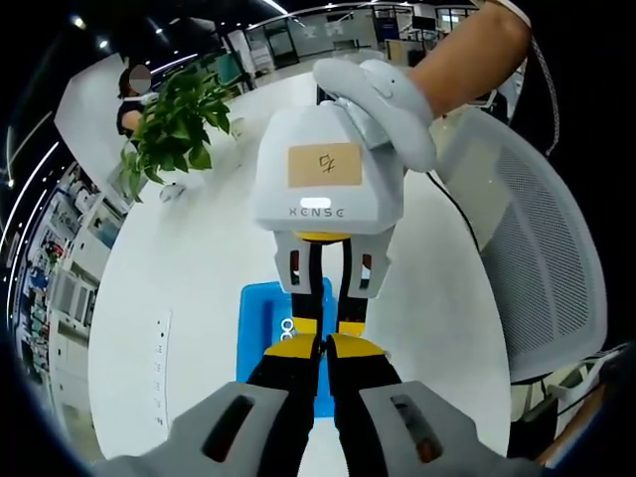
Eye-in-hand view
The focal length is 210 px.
Checking the tan sticker against the blue container, the farther from the camera turns out to be the blue container.
Physically, the tan sticker is about 2.5 cm in length.
The blue container near <265, 305> and the tan sticker near <316, 164> are 27.3 cm apart.
